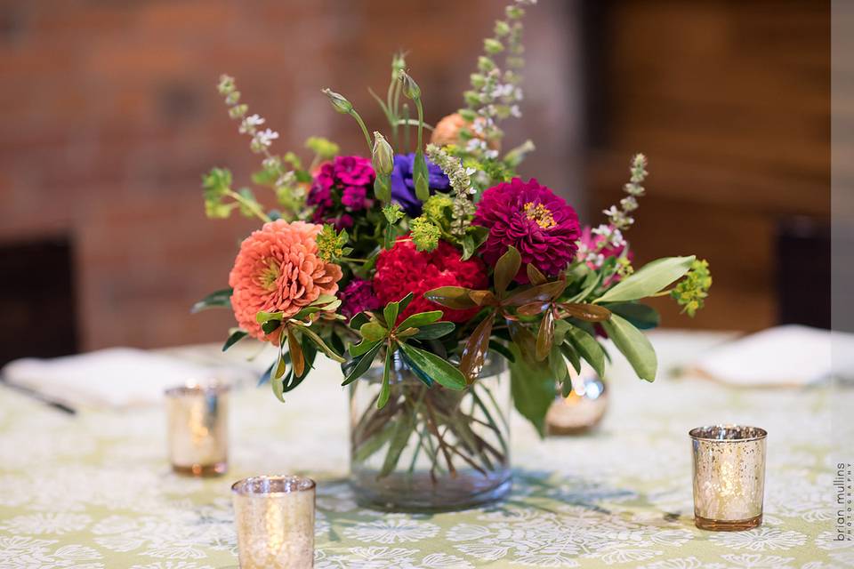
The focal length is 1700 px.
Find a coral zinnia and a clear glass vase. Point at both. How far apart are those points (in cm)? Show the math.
Coral zinnia: pixel (279, 274), depth: about 122.4 cm
Clear glass vase: pixel (430, 442), depth: about 131.2 cm
Offset across the image: about 16.9 cm
Depth offset = 131.2 - 122.4 = 8.8 cm
Total distance = sqrt(offset across the image^2 + depth offset^2) = sqrt(16.9^2 + 8.8^2) = 19.1 cm
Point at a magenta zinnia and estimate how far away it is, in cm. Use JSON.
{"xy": [528, 226], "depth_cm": 122.4}
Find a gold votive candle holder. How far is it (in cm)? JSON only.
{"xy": [729, 476], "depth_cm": 123.0}
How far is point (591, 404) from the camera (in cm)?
154.9
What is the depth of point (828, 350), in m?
1.764
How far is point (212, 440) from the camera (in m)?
1.451
